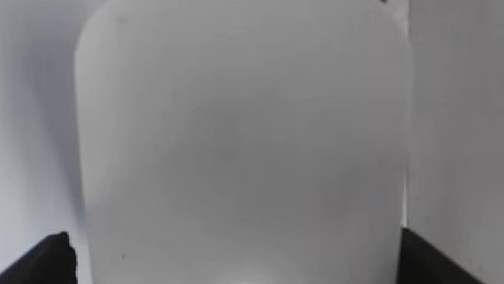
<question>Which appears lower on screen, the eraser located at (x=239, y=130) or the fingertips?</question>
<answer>In the photo, the fingertips appear lower than the eraser located at (x=239, y=130).</answer>
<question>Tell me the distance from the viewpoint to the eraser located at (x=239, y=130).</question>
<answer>About 0.103 m.</answer>
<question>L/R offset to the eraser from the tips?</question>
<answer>About 0.003 m to the right.</answer>
